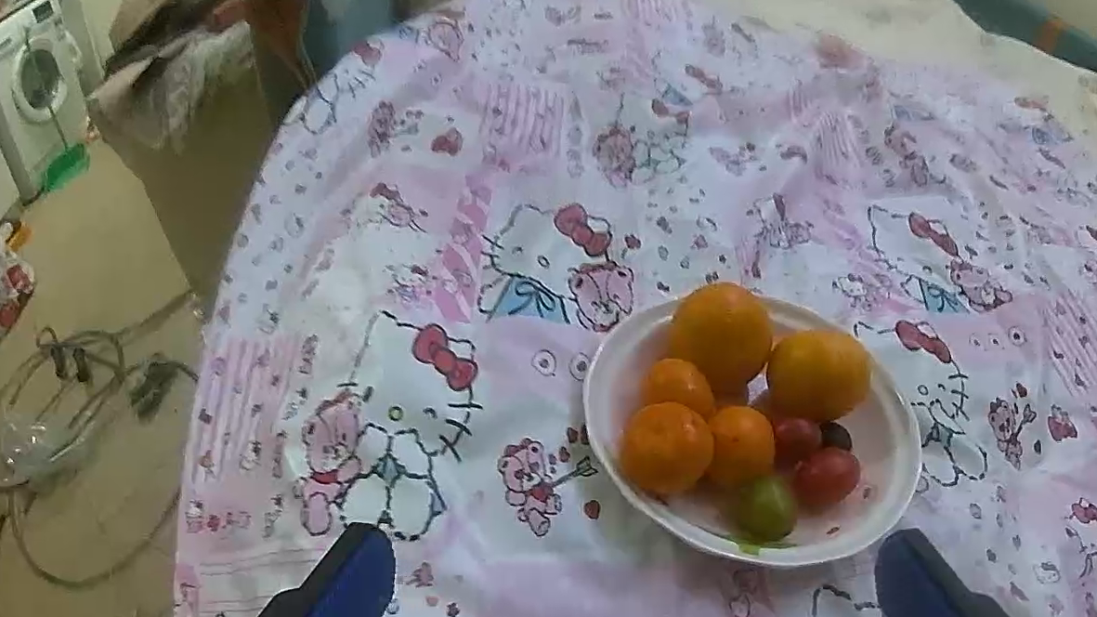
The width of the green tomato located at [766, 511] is 33 millimetres.
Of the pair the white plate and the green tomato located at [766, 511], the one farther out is the white plate.
